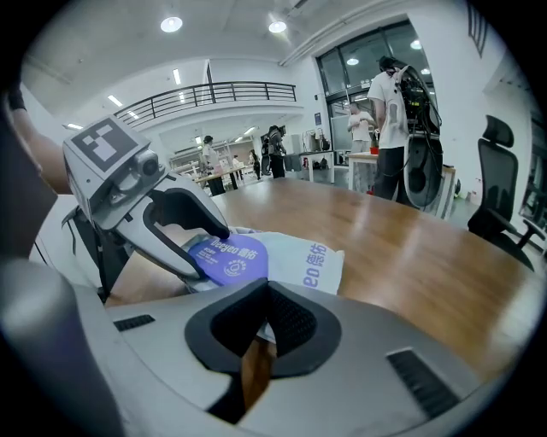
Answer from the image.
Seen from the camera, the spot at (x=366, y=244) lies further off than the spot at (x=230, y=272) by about 3.4 cm.
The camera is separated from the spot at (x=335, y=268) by 11.2 cm.
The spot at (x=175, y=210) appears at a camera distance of 15.7 cm.
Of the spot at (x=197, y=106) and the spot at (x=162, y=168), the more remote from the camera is the spot at (x=197, y=106).
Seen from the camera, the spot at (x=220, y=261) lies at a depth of 13.1 cm.
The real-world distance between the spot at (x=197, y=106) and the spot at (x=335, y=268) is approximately 493.8 cm.
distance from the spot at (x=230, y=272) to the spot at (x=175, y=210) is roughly 12.0 cm
